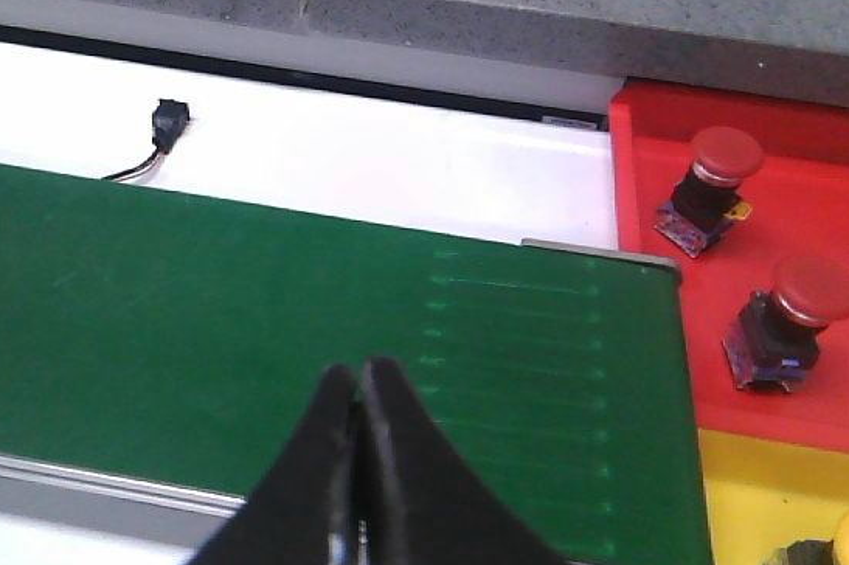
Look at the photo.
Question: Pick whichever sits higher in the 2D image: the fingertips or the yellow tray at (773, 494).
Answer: The fingertips.

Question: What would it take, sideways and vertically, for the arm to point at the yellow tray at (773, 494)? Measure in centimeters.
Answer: Right by 19.8 centimeters / down by 18.7 centimeters.

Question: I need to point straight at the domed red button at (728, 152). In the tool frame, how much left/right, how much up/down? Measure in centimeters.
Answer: Right by 19.8 centimeters / down by 4.5 centimeters.

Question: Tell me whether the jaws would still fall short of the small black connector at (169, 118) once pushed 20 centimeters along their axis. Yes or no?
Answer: Yes.

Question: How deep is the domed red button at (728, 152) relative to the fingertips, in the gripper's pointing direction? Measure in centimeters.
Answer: About 30.6 centimeters.

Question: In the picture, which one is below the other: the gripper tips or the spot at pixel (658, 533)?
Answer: The spot at pixel (658, 533).

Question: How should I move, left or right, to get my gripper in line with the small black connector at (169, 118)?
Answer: Left.

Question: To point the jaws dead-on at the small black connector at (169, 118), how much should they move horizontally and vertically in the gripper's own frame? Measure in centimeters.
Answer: Left by 13.1 centimeters / down by 5.1 centimeters.

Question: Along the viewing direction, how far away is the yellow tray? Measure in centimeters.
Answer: About 37.2 centimeters.

